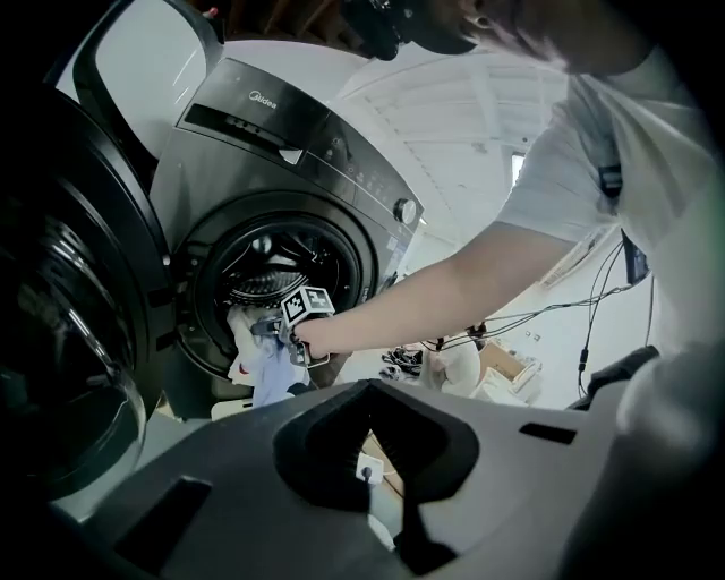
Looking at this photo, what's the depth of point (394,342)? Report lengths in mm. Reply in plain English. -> The camera sees point (394,342) at a depth of 263 mm.
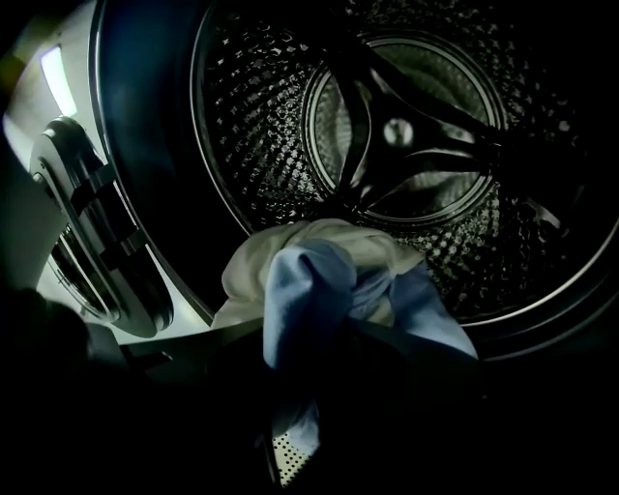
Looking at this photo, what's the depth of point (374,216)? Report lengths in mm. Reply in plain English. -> The camera sees point (374,216) at a depth of 414 mm.
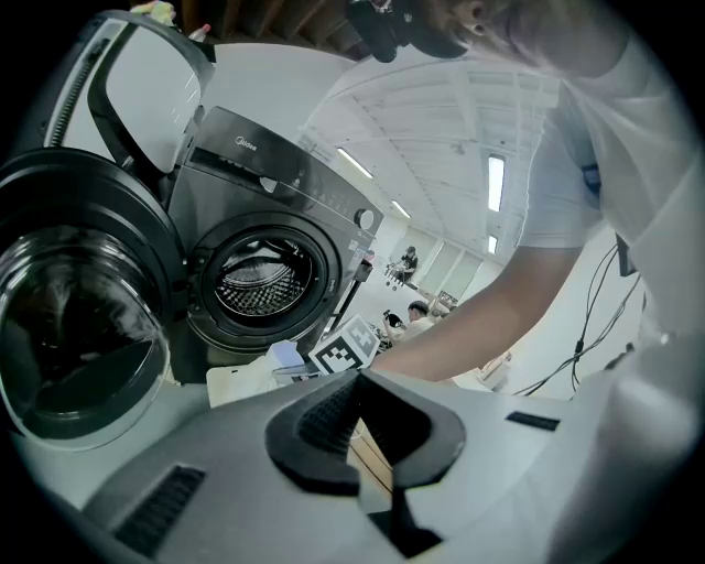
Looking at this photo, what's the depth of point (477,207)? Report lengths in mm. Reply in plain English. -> The camera sees point (477,207) at a depth of 2807 mm.
